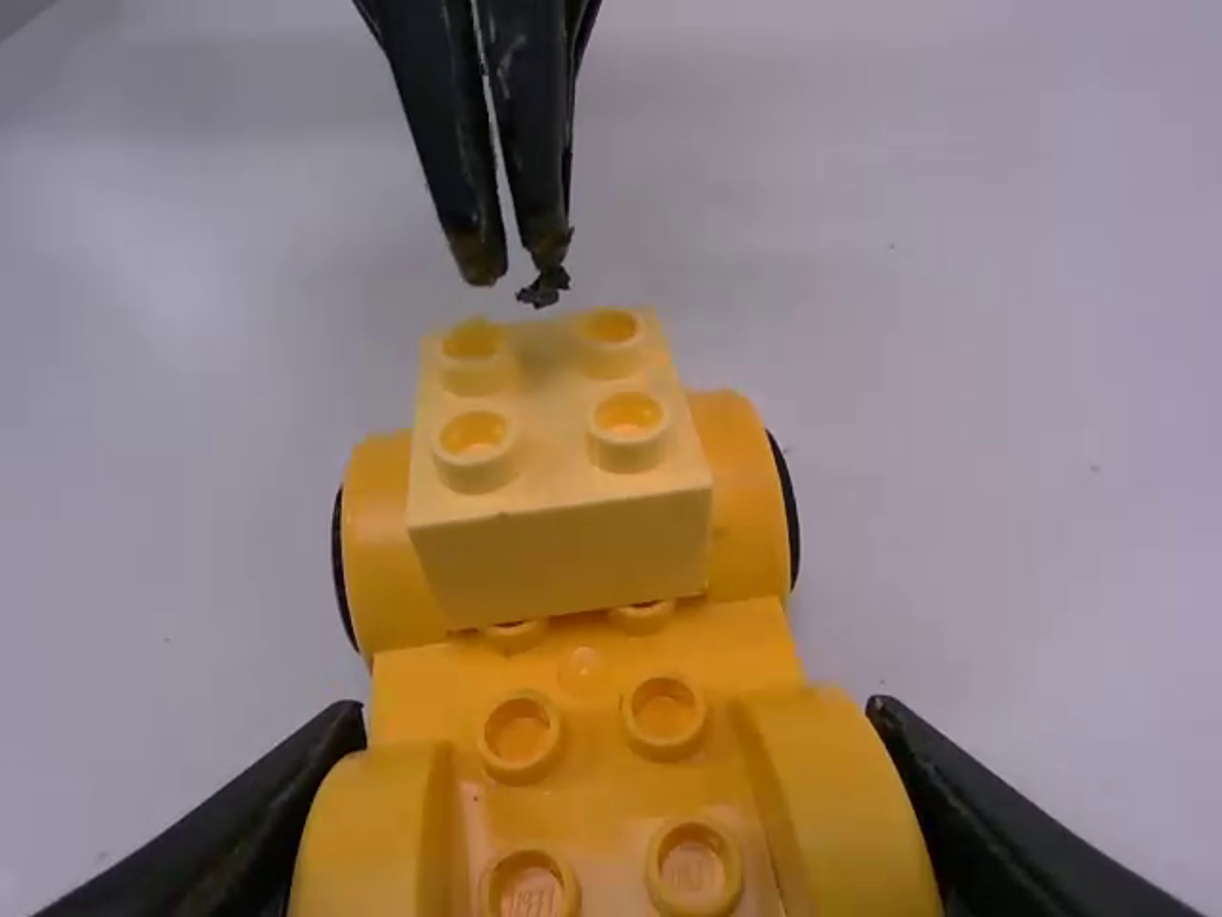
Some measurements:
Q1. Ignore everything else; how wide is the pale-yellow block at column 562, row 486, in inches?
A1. 1.3

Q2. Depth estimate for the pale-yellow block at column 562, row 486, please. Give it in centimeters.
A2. 8.4

